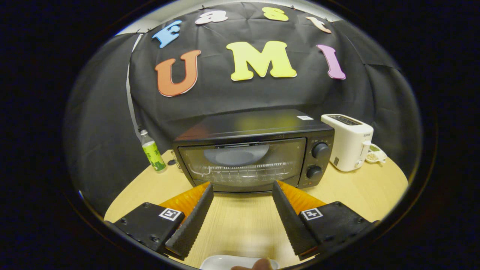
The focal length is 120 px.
physical length of the shut toaster oven at <255, 150> ... 10.6 cm
the shut toaster oven at <255, 150> distance from lens ... 19.7 cm
